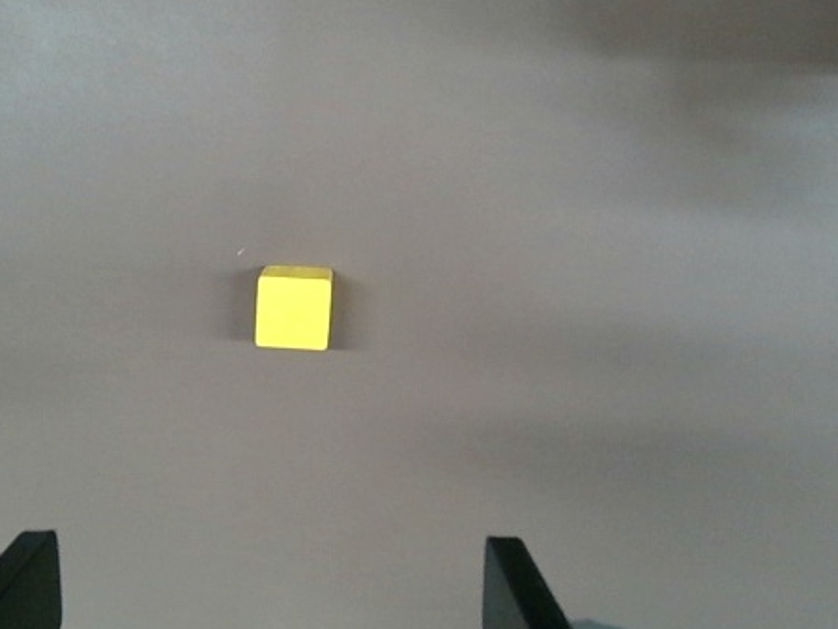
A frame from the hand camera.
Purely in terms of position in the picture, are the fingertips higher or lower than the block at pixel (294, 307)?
lower
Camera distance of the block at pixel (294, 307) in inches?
19.2
